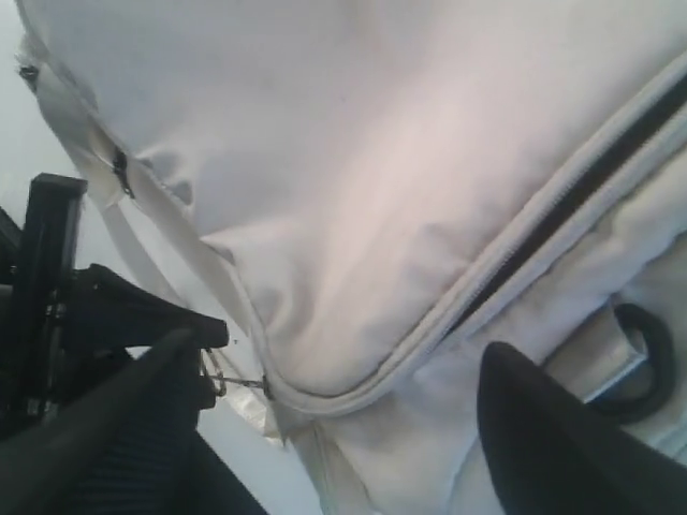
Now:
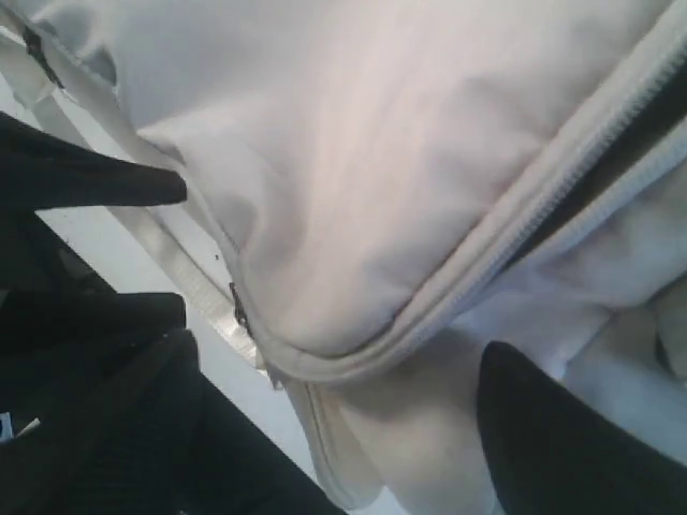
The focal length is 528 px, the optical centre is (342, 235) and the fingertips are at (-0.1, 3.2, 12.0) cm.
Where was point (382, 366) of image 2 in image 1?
[369, 400]
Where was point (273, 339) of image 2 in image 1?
[287, 388]
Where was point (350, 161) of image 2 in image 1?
[351, 268]
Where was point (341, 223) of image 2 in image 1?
[347, 306]
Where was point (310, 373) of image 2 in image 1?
[316, 409]
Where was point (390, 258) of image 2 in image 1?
[379, 326]
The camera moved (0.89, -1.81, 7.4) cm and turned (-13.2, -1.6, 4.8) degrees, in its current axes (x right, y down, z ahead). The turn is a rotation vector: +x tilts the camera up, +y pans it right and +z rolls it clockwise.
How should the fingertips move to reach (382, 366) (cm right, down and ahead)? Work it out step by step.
Match in image 1: (369, 400)
Lens distortion: small
Corrected for the turn = (369, 400) rotated by (13.2, 1.6, -4.8) degrees = (391, 270)
Parallax in y = 270 - 366 = -96 px
Pixels from centre = 270 - 235 = 35 px
Depth = (focal length * move down - pixels from centre * move ahead) / parallax = (528 * (-1.81) - 35 * 7.4) / (-96) = (-955.68 - 259) / (-96) = -1214.68 / (-96) = 12.7 cm
Right of the camera = (x - centre x) * depth / focal length = (382 - 342) * 12.7 / 528 = 1.0 cm
Down from the camera = (y - centre y) * depth / focal length = (366 - 235) * 12.7 / 528 = 3.2 cm
Offset = (right, down, depth) - fingertips = (1.0, 3.2, 12.7) - (-0.1, 3.2, 12.0) = (1.1, 0.0, 0.7) cm
Would closing now pinch that exact spot? maybe
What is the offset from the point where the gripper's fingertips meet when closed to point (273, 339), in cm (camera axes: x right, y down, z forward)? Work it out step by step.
Match in image 1: (287, 388)
Lens distortion: small
Corrected for the turn = (287, 388) rotated by (13.2, 1.6, -4.8) degrees = (311, 265)
Parallax in y = 265 - 339 = -74 px
Pixels from centre = 265 - 235 = 30 px
Depth = (focal length * move down - pixels from centre * move ahead) / parallax = (528 * (-1.81) - 30 * 7.4) / (-74) = (-955.68 - 222) / (-74) = -1177.68 / (-74) = 15.9 cm
Right of the camera = (x - centre x) * depth / focal length = (273 - 342) * 15.9 / 528 = -2.1 cm
Down from the camera = (y - centre y) * depth / focal length = (339 - 235) * 15.9 / 528 = 3.1 cm
Offset = (right, down, depth) - fingertips = (-2.1, 3.1, 15.9) - (-0.1, 3.2, 12.0) = (-2.0, -0.1, 3.9) cm
Would closing now pinch that exact spot? no
